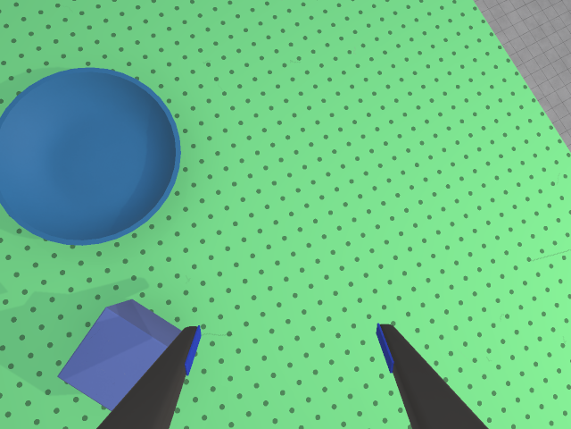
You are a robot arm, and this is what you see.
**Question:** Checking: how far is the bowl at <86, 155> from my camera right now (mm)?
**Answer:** The camera is 216 millimetres from the bowl at <86, 155>.

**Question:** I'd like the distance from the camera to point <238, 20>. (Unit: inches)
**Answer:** The camera is 9.5 inches from point <238, 20>.

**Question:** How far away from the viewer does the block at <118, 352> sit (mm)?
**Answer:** It's about 170 millimetres away.

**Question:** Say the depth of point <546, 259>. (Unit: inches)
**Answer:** Close to 9.3 inches.

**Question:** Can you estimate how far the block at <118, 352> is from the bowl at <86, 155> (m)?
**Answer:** Roughly 0.124 metres.

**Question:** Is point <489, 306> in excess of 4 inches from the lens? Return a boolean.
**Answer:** True

